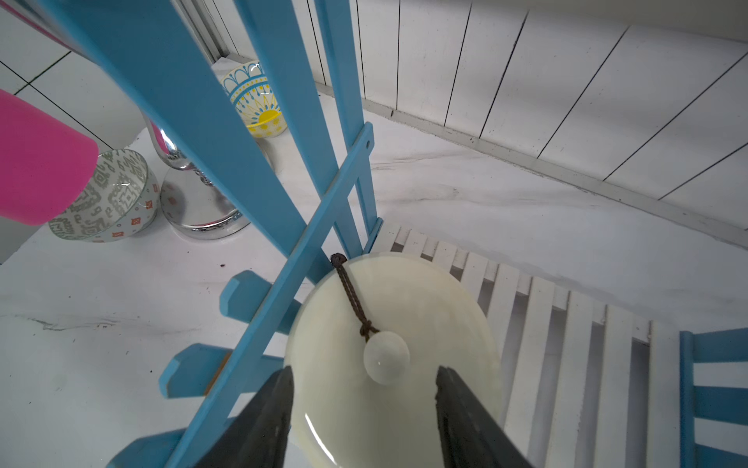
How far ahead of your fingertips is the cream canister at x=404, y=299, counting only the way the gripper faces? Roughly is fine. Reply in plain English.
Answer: I'd say 4 cm.
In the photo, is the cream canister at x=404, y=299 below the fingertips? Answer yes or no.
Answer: No.
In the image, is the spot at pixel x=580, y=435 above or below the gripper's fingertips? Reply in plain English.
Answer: The spot at pixel x=580, y=435 appears below the gripper's fingertips in the image.
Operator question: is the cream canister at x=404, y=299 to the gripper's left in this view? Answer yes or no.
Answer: no
